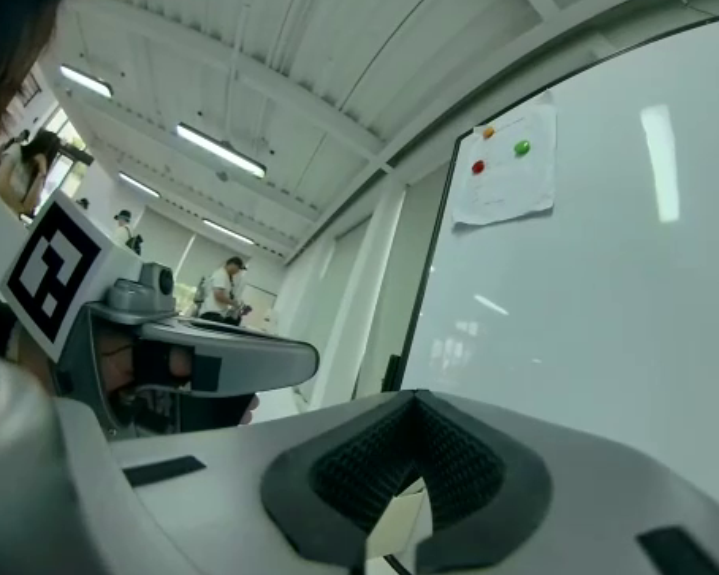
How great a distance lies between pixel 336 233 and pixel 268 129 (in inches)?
68.33

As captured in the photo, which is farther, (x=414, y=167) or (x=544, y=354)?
(x=414, y=167)

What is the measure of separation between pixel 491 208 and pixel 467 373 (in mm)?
264

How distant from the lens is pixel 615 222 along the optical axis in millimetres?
154

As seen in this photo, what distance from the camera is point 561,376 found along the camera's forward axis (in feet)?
0.557

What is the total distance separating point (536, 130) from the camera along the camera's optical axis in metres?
0.293

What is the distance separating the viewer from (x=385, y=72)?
1346mm

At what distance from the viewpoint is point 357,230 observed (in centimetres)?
303.2

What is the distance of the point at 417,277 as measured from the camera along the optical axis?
1453 mm

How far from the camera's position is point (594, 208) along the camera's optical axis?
0.179m

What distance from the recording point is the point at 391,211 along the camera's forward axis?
199.2 cm

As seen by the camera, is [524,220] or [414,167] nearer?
[524,220]

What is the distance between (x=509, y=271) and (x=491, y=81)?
164.2 cm

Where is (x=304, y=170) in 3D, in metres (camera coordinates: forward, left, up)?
(2.851, 0.736, 1.459)

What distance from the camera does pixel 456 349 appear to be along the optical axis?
308 millimetres

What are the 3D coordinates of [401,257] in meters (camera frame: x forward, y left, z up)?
(1.736, -0.307, 0.223)

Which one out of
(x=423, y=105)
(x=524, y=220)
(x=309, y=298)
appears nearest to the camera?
(x=524, y=220)

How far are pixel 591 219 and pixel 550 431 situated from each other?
0.265m

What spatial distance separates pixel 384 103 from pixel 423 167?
2.063ft

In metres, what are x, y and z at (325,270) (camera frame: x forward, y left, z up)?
(3.660, 0.519, 0.260)

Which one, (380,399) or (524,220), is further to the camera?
(524,220)

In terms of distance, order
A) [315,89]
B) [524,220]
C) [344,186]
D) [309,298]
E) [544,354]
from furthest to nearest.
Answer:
[309,298] → [344,186] → [315,89] → [524,220] → [544,354]

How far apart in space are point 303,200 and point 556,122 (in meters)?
3.734
